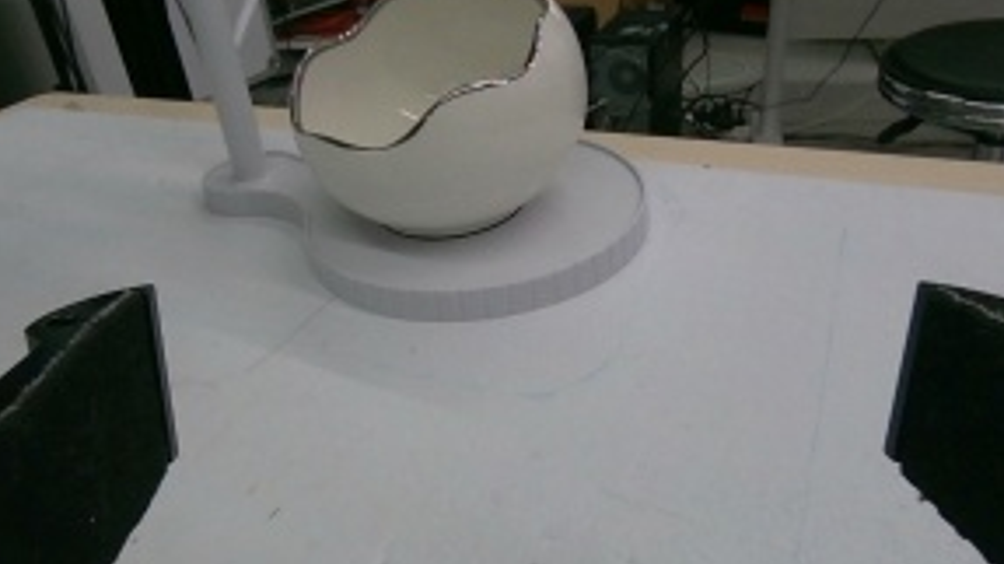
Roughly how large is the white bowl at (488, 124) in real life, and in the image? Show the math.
True span ≈ 12.3 cm
Edge pixels: (329, 195), (564, 18)
Span in the image = √((564 - 329)² + (195 - 18)²) = 294 px
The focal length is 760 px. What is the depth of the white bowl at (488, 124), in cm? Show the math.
Distance from the camera = focal length · true span / span in the image = 760 · 12.3 / 294 = 31.8 cm
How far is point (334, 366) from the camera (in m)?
0.30
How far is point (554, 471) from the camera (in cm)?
24.1
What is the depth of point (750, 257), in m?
0.33
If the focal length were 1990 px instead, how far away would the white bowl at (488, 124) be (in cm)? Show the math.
Distance from the camera = focal length · true span / span in the image = 1990 · 12.3 / 294 = 83.3 cm
